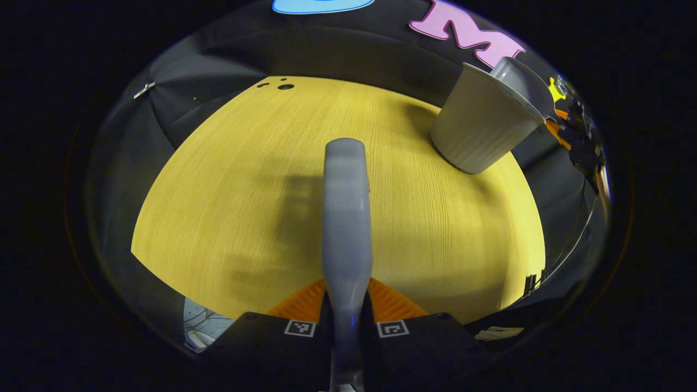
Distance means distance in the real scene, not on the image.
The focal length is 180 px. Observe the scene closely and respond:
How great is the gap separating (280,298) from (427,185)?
1.083ft

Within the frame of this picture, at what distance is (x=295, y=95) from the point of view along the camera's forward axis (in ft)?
1.366

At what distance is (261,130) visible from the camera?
0.318 metres

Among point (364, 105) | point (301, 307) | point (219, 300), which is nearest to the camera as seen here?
point (301, 307)

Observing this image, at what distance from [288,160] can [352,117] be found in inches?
8.52

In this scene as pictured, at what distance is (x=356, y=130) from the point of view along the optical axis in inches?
14.23

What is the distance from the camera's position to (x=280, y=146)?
0.303m

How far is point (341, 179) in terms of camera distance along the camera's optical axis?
0.129 meters

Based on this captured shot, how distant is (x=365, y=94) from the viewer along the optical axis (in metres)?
0.476

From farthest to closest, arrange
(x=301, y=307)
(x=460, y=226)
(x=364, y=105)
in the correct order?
(x=364, y=105) > (x=460, y=226) > (x=301, y=307)

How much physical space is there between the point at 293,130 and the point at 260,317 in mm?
362

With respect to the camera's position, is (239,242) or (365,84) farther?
(365,84)

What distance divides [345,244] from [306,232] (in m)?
0.134

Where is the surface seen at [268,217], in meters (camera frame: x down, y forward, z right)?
(0.030, 0.231, -0.115)

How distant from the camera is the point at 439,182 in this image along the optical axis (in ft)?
1.074

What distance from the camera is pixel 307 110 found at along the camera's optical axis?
37.6 cm

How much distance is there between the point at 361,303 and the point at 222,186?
282mm

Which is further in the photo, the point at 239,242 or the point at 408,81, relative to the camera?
the point at 408,81

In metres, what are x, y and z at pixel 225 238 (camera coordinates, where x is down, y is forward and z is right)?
(0.065, 0.200, -0.177)

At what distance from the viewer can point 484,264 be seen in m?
0.246

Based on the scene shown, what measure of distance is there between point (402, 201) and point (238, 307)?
318 mm

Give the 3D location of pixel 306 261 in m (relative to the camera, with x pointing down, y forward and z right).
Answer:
(0.093, 0.210, -0.054)

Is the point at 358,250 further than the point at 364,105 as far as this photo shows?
No
